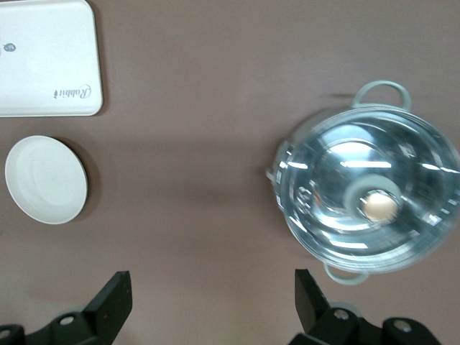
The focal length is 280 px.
width (the plate)	0.201 m
